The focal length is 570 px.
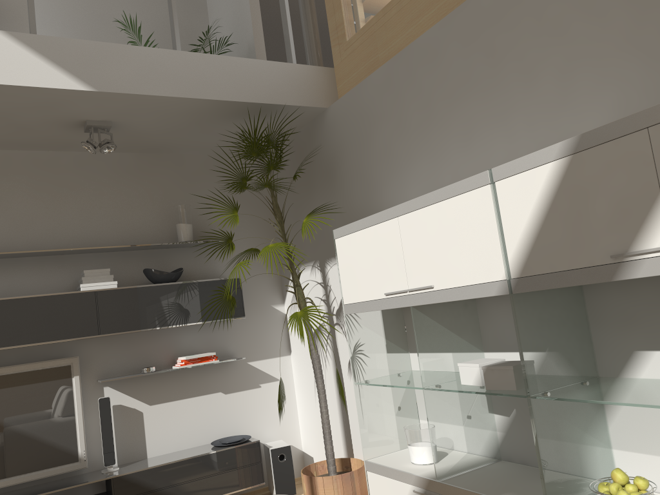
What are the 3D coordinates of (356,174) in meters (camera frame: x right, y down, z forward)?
(0.17, -0.47, 3.69)

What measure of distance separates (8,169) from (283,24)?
2.14 meters

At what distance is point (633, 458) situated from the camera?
215 cm

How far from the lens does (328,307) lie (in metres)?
4.11

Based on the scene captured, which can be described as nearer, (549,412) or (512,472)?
(549,412)

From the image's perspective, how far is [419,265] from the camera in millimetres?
2555

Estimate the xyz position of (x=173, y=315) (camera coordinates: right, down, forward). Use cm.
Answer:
(-110, 48, 400)

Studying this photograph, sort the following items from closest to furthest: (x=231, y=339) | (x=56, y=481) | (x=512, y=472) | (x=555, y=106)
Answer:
(x=555, y=106)
(x=512, y=472)
(x=56, y=481)
(x=231, y=339)

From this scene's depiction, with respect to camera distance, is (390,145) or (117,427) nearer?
(390,145)

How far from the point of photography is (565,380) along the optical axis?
2159mm

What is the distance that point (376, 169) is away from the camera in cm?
349

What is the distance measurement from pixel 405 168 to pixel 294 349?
201cm

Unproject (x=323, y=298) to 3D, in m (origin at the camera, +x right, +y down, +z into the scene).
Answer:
(-0.05, 0.37, 4.17)

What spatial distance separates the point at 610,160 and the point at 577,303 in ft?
2.40

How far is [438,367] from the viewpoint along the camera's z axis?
2.64 meters

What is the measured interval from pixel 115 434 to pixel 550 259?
10.7 feet

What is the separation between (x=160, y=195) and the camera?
173 inches

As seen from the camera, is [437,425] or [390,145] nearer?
[437,425]

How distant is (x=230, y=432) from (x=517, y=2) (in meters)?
3.48

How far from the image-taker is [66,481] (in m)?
3.69

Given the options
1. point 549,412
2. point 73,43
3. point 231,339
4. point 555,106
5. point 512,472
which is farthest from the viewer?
point 231,339

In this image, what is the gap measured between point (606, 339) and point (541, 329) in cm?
30

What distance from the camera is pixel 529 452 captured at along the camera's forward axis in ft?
8.49
